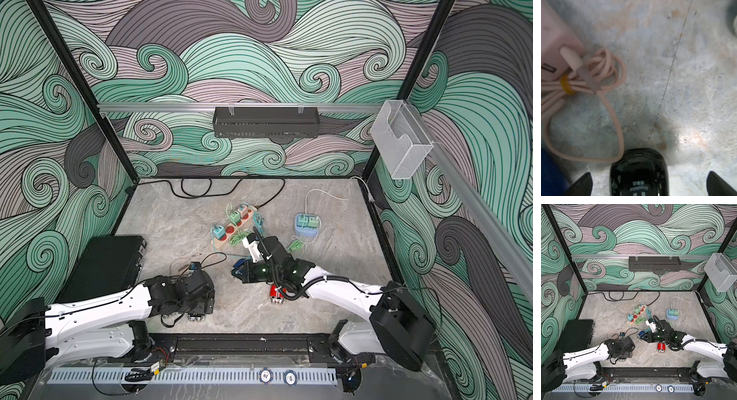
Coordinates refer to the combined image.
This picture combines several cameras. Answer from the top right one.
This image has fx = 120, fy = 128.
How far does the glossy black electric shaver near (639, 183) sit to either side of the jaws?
left by 0.8 centimeters
